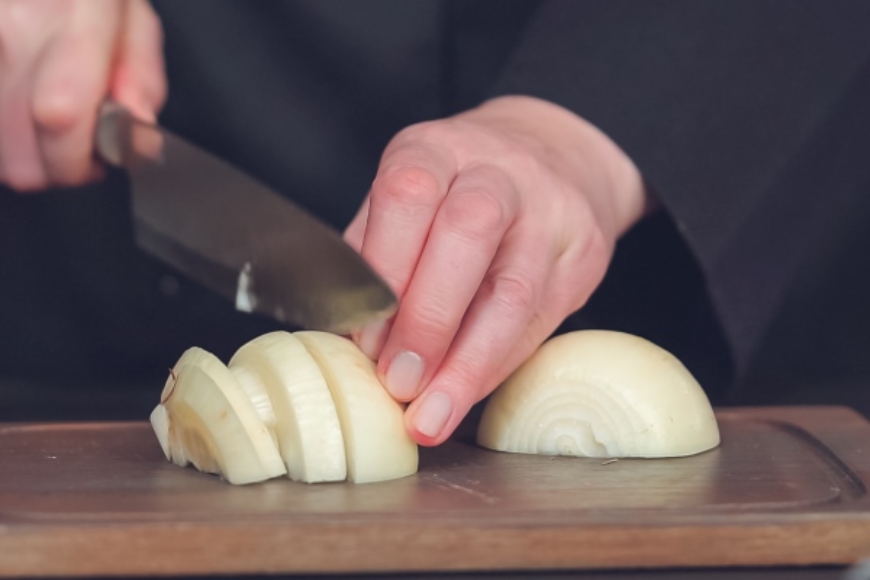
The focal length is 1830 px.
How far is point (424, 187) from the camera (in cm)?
62.4
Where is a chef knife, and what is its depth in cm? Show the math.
Pixel: (238, 231)
Opposite edges: (96, 138), (374, 321)
Apparent size = √((374 - 96)² + (321 - 138)²) = 333 px
Real size ≈ 12.5 cm
Depth = focal length × real size / apparent size = 1830 × 12.5 / 333 = 68.7 cm
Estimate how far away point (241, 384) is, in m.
0.621
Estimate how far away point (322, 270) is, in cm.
64.6
